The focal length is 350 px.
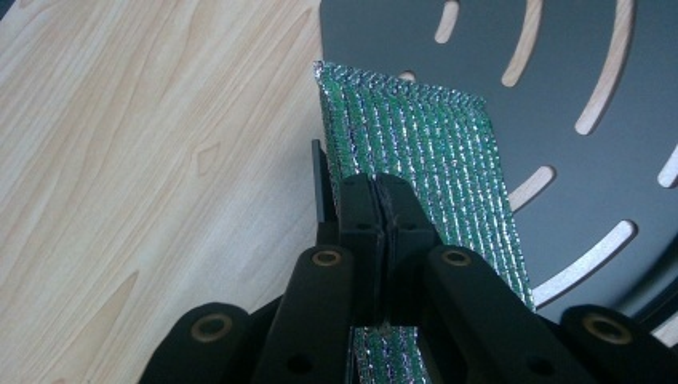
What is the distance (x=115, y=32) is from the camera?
221mm

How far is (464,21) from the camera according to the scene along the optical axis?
0.180 meters

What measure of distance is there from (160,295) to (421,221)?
166mm

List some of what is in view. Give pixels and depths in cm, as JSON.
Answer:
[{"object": "green metallic-weave sheet", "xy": [424, 160], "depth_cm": 13.6}]

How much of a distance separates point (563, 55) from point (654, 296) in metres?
0.116

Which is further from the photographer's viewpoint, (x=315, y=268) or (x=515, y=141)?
(x=515, y=141)

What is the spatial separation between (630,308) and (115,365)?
0.837 ft

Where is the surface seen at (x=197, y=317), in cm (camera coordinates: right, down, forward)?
(-2.5, 2.2, 6.0)

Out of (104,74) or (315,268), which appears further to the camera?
(104,74)

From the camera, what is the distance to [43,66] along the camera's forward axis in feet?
0.746

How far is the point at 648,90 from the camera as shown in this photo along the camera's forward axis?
159 millimetres

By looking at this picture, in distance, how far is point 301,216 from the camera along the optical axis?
18.2 cm

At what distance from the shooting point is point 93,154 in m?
0.210

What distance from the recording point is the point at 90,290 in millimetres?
198

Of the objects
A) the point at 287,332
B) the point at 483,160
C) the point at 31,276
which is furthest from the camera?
the point at 31,276

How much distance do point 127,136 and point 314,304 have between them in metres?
0.200

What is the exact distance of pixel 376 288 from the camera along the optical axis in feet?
0.270

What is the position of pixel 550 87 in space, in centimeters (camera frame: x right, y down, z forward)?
(10.3, -5.1, 16.7)
